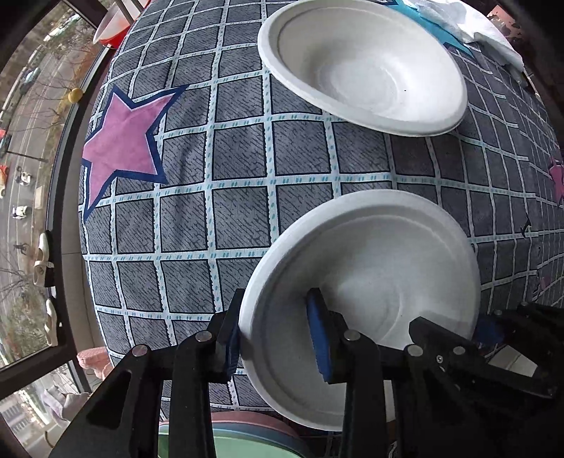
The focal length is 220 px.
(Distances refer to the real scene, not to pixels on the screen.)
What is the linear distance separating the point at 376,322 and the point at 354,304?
0.023 metres

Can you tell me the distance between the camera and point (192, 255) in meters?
0.134

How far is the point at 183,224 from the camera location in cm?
13.3

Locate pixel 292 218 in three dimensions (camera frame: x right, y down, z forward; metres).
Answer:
(0.008, -0.011, 0.129)

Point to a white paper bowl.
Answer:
(363, 282)

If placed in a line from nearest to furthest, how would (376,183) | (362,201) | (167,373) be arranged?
(167,373)
(362,201)
(376,183)

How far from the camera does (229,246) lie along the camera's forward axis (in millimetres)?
132

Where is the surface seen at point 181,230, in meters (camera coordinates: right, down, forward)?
(-0.064, -0.004, 0.134)

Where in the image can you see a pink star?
[123, 140]

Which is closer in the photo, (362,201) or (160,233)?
(362,201)

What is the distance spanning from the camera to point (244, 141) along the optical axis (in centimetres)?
12.7

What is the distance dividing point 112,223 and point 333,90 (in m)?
0.190

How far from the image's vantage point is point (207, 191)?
0.131m

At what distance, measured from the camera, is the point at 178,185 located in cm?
13.1

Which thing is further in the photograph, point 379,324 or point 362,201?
point 379,324

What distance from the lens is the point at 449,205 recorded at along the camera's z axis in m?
0.120

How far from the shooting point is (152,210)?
134mm

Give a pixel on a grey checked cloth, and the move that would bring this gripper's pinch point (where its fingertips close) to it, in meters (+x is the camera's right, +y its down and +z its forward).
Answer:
(229, 211), offset (-0.030, -0.050, 0.000)

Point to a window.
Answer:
(25, 158)

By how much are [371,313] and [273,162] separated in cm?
11.4

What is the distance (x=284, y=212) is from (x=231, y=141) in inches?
2.26
